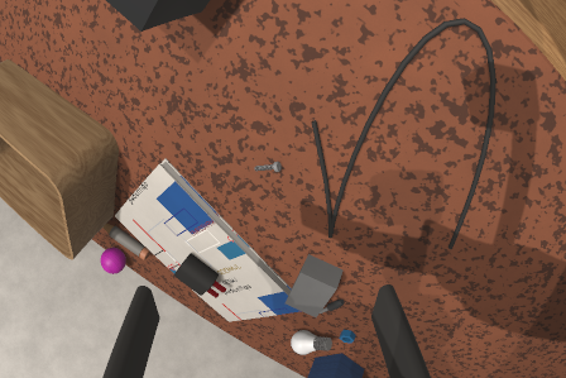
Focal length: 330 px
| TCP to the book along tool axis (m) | 0.168 |
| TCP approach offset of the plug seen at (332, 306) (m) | 0.129 |
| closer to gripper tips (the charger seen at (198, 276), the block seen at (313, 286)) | block |
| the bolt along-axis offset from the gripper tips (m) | 0.124 |
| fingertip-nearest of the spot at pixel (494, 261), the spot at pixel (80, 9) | spot at pixel (494, 261) |
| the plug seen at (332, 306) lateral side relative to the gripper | right |
